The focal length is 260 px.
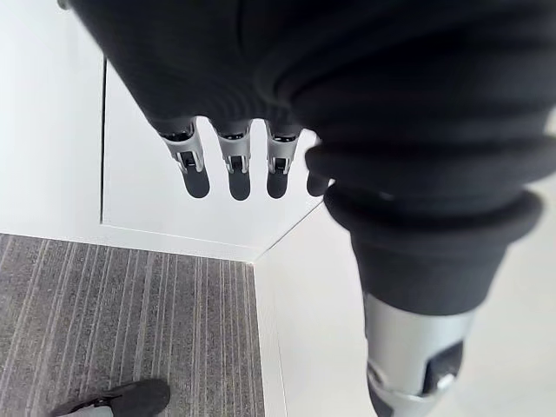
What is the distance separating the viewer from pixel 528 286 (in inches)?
9.70

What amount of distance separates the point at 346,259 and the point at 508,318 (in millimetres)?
241

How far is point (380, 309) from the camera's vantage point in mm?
67

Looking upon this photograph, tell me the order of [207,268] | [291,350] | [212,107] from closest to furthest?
[212,107] < [291,350] < [207,268]

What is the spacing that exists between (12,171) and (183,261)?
0.372 metres

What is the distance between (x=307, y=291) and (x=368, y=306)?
1.655 ft

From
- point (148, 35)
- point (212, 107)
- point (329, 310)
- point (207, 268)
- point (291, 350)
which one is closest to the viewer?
point (148, 35)

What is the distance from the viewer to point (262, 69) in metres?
0.064

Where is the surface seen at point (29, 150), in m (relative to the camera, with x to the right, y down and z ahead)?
(-0.322, -0.082, 0.330)

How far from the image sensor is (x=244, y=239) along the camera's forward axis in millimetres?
660

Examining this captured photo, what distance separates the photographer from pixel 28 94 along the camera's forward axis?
10.20 inches

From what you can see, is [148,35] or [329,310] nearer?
[148,35]

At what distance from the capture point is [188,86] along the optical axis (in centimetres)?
7.5

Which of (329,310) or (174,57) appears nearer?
(174,57)

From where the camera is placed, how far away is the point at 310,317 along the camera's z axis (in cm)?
53.4

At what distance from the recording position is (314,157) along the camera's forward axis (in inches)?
2.88

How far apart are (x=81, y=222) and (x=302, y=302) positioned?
0.470m

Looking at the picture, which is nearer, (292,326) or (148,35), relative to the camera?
(148,35)

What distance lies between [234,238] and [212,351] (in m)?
0.258

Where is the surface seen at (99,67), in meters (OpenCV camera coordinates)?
(-0.171, -0.138, 0.244)

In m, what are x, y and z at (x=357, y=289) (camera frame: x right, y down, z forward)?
(0.122, 0.123, 0.438)

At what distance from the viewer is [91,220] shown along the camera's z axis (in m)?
0.511

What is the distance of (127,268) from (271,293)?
13.32 inches
